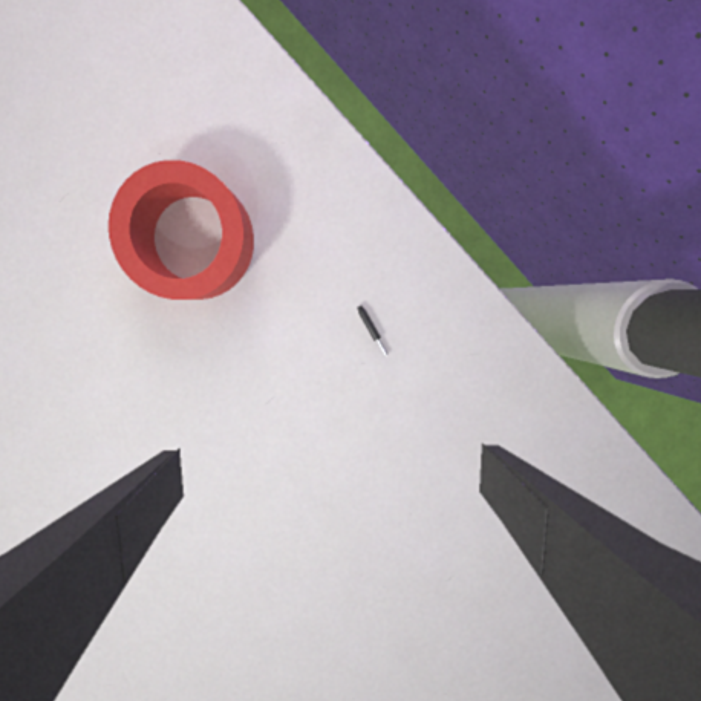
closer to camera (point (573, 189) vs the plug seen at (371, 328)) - The plug seen at (371, 328).
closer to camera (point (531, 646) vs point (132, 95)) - Point (132, 95).
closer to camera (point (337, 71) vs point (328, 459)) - Point (328, 459).
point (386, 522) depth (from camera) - 418mm.
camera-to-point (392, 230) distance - 381mm.
